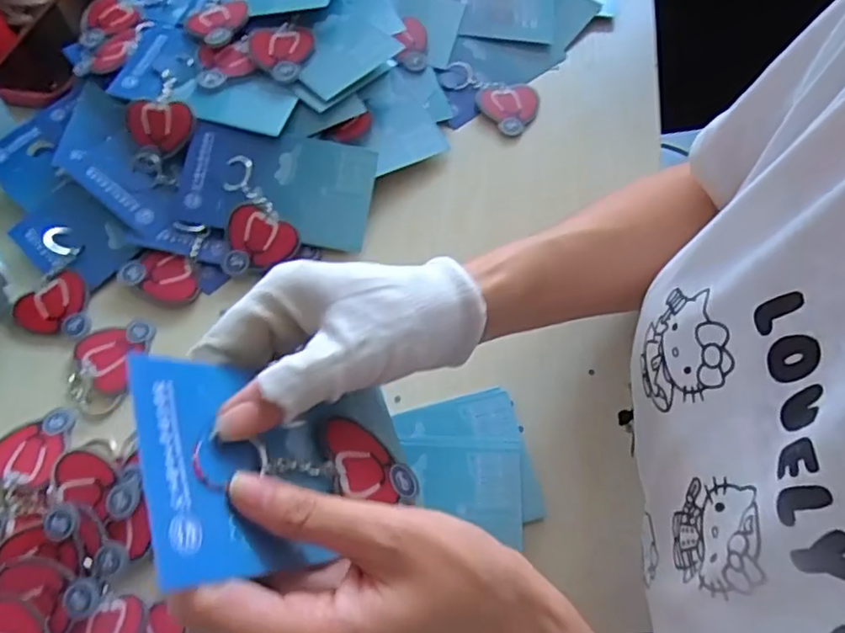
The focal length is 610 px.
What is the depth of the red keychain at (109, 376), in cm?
40.3
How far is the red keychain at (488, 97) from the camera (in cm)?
51.9
